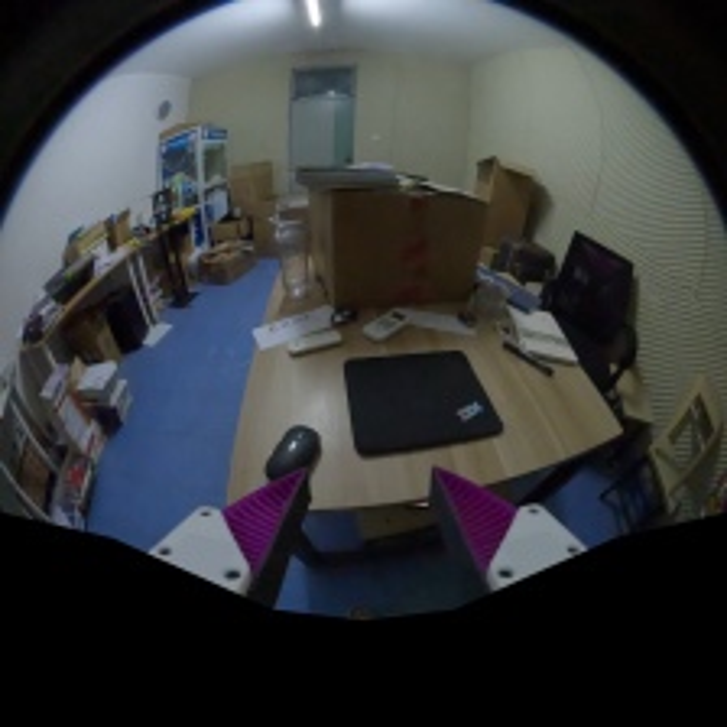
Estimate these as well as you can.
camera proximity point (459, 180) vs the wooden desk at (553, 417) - the wooden desk at (553, 417)
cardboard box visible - yes
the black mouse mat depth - 486 millimeters
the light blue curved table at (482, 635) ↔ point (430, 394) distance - light blue curved table not found
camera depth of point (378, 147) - 2739 millimeters
